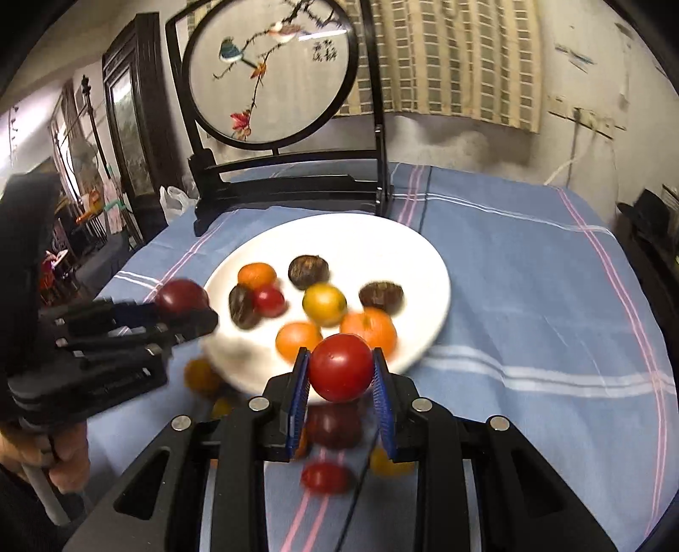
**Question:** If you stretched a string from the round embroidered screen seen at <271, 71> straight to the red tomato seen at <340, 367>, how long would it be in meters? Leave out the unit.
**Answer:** 0.401

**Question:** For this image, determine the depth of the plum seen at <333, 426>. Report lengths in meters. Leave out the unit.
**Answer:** 0.151

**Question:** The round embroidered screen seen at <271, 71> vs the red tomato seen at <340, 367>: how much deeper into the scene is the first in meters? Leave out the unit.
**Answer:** 0.171

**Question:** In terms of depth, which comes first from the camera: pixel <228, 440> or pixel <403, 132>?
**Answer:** pixel <228, 440>

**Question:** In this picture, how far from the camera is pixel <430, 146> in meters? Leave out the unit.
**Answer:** 0.873

